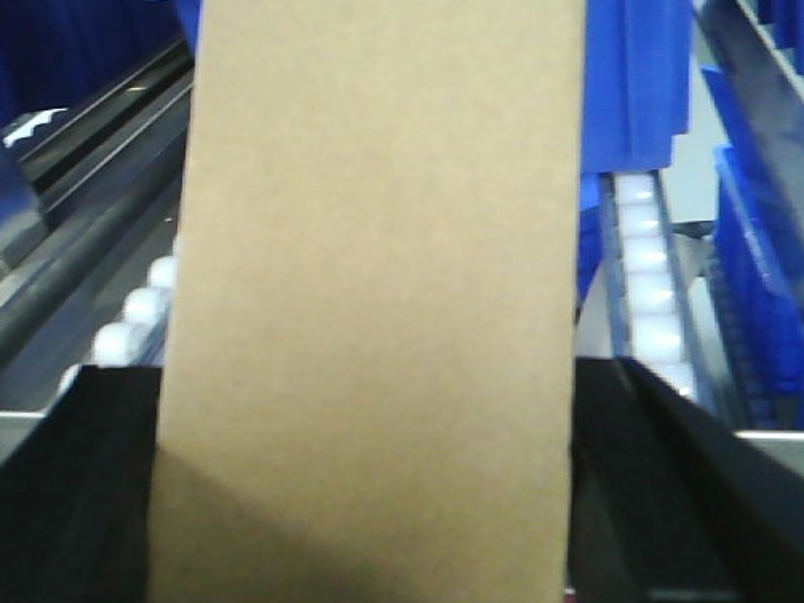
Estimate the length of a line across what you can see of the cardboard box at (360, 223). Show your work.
True size ≈ 4.5 cm
Endpoints: (182, 217), (576, 231)
Size in pixels = √((576 − 182)² + (231 − 217)²) = 394 px
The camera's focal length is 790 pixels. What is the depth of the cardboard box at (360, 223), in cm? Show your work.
Distance from the camera = focal length × true size ÷ size in pixels = 790 × 4.5 ÷ 394 = 9.0 cm
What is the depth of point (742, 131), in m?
0.495
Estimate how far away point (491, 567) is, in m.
0.086
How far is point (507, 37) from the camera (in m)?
0.088
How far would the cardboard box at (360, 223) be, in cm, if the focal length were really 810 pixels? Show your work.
Distance from the camera = focal length × true size ÷ size in pixels = 810 × 4.5 ÷ 394 = 9.3 cm
